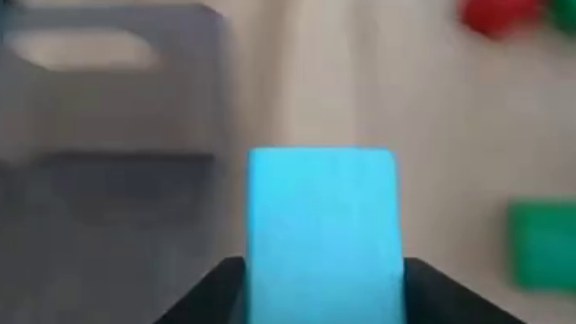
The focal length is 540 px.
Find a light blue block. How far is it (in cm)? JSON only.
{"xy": [326, 291], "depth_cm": 9.7}
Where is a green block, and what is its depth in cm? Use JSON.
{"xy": [558, 228], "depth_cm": 19.7}
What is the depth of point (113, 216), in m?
0.246
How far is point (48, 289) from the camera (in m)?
0.228
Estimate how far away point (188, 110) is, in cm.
27.9
